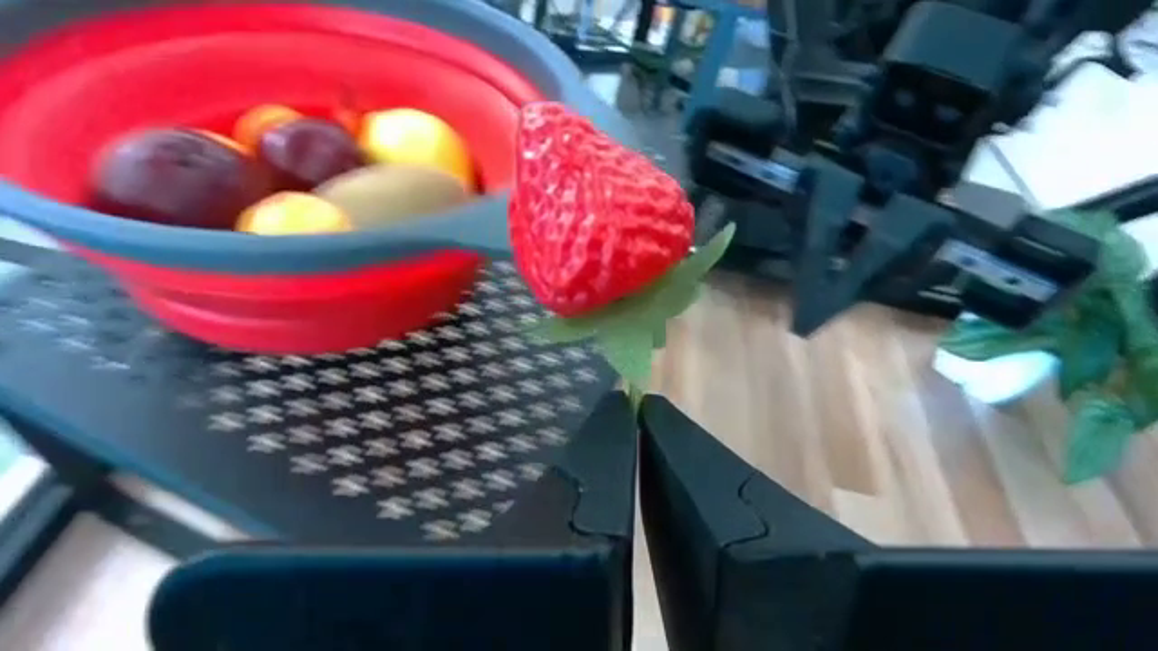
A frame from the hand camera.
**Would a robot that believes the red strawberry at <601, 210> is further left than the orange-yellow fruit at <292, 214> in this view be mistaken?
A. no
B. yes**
B.

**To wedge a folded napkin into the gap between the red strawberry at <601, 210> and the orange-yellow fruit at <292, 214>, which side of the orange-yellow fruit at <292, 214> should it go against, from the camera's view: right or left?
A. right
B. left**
A.

